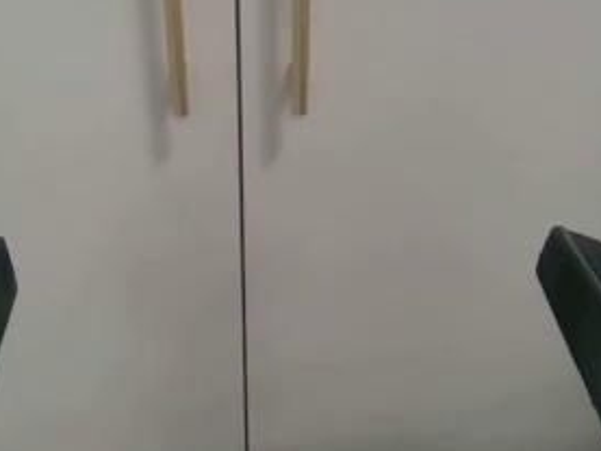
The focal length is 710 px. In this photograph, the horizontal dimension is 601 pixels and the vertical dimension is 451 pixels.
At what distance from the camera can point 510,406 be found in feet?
2.091

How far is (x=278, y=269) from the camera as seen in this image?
54.5cm

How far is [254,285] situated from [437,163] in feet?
0.532

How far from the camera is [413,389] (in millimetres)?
619

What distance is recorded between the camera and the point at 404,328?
58.2 centimetres

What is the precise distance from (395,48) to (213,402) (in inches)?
13.13

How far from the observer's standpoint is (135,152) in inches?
19.15

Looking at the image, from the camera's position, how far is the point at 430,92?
1.579ft

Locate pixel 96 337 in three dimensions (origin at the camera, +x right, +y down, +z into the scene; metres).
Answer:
(-0.168, 0.092, 0.566)

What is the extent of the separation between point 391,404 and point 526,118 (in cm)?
27.3

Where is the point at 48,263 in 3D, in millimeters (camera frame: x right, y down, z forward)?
(-193, 29, 526)

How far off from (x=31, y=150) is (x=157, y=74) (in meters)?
0.105

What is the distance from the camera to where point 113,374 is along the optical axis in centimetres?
58.9

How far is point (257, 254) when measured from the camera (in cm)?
53.7

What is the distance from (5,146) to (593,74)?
39.2 cm

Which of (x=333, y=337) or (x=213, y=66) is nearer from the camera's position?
(x=213, y=66)

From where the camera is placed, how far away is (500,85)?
1.583 feet

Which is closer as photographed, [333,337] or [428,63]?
[428,63]

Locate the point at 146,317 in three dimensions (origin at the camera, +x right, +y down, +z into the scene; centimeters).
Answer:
(-12.4, 7.4, 55.9)

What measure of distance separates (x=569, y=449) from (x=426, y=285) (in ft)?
0.818
